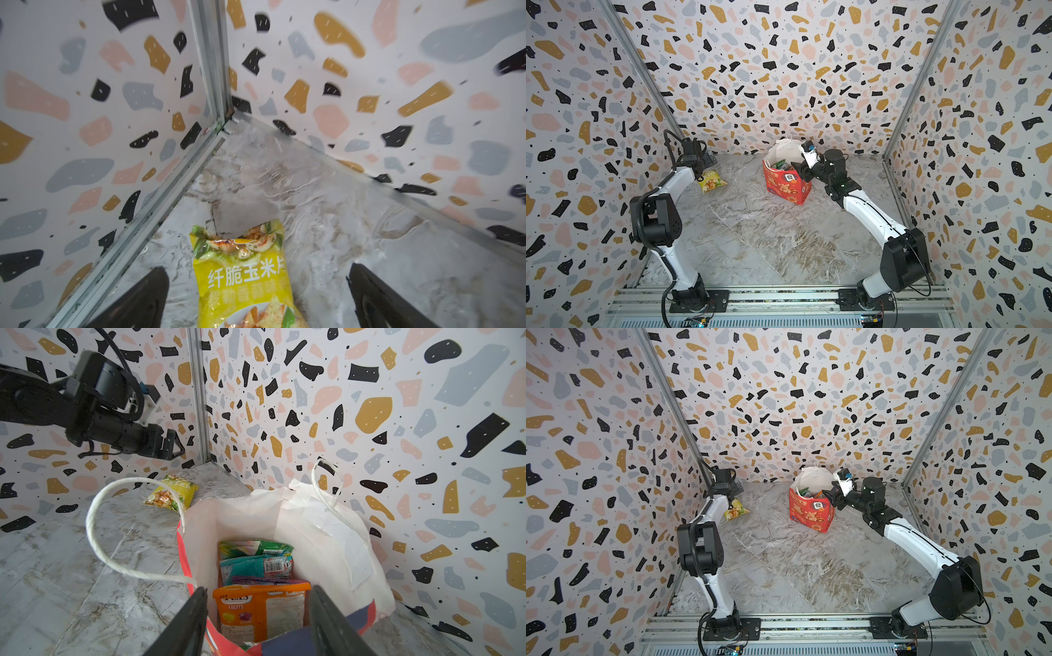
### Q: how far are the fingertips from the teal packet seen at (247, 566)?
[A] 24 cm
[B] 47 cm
[A] 24 cm

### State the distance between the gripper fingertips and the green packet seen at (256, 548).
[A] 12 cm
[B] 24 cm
[B] 24 cm

